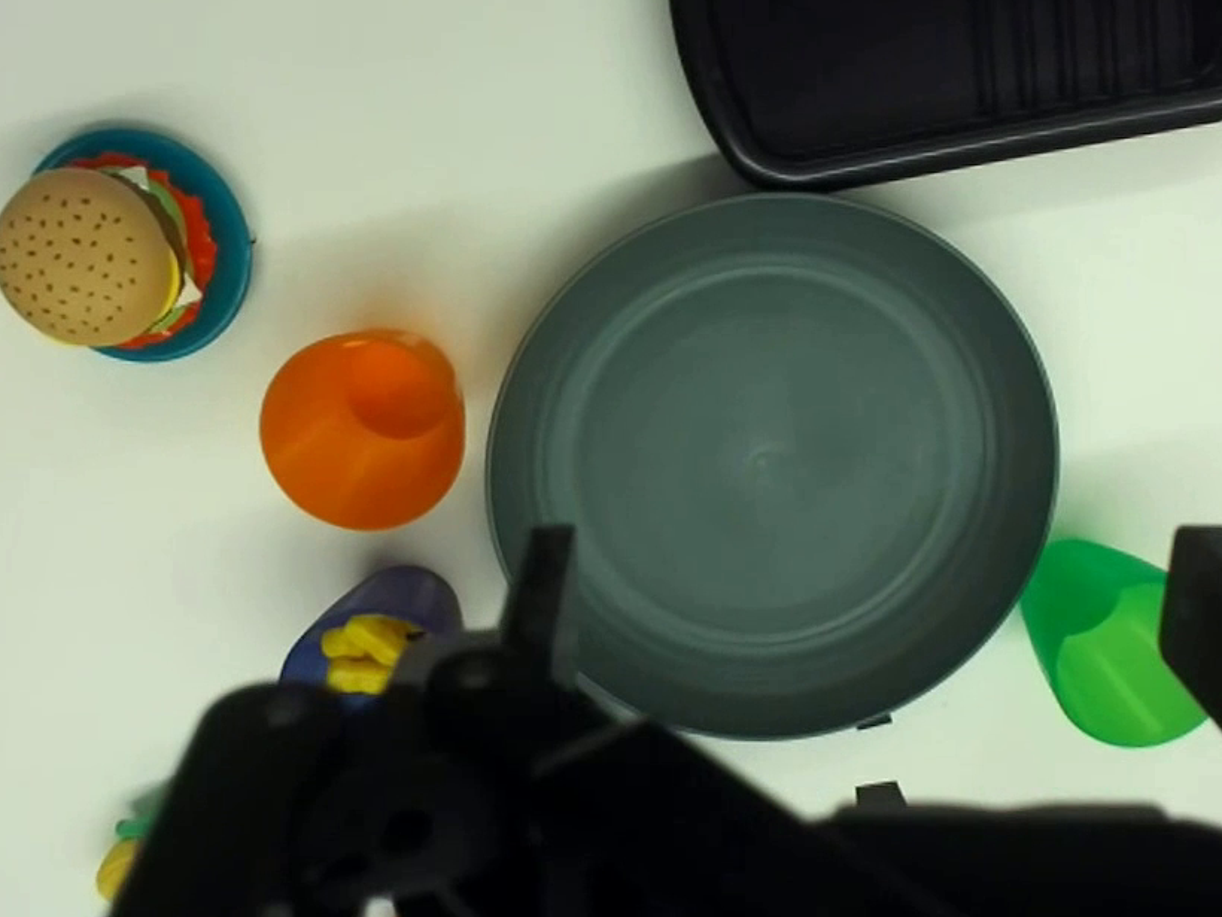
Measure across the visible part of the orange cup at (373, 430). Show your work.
True size: about 8.4 cm
Edge pixels: (261, 430), (464, 430)
Size in the image = 464 - 261 = 203 px
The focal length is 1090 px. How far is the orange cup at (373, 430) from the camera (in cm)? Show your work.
Distance = focal length * true size / size in the image = 1090 * 8.4 / 203 = 45.1 cm
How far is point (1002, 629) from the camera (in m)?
0.536
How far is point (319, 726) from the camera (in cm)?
10.5
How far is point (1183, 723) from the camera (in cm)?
46.6
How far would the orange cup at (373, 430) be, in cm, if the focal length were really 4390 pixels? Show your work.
Distance = focal length * true size / size in the image = 4390 * 8.4 / 203 = 181.7 cm
